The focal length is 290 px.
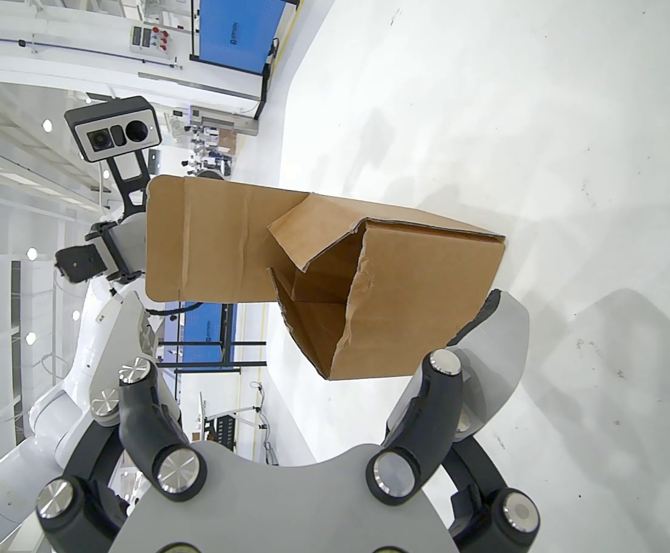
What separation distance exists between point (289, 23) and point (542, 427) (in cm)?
404.8

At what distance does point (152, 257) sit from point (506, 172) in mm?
206

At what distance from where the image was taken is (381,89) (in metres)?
0.269

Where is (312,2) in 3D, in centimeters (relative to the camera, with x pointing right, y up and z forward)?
(-18.9, 229.3, 233.9)

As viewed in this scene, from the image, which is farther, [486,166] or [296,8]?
[296,8]

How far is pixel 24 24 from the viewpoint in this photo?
2.544 meters

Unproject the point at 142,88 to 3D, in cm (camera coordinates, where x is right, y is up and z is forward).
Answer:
(-240.1, 233.2, 326.3)

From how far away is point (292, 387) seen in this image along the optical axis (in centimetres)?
46.7

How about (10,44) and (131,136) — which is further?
(10,44)

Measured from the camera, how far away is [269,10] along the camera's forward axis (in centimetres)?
281.7

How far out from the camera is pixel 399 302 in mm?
135

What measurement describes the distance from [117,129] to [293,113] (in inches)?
14.72

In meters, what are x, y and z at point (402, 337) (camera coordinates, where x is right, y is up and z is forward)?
(0.030, -0.031, 0.145)

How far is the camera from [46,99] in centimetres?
337.7

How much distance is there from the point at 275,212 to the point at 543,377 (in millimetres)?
169

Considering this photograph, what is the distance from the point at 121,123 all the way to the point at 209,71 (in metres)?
4.265

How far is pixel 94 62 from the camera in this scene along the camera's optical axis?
291.3cm

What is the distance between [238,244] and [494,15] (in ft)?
0.666

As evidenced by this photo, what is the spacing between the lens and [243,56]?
3.327m

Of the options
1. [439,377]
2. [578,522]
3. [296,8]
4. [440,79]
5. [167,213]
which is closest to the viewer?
[439,377]

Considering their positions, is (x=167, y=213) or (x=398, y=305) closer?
(x=398, y=305)

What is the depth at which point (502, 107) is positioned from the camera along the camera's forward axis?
16.0 centimetres

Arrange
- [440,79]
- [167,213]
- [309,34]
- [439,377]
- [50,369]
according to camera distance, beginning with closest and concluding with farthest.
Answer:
[439,377]
[167,213]
[440,79]
[309,34]
[50,369]
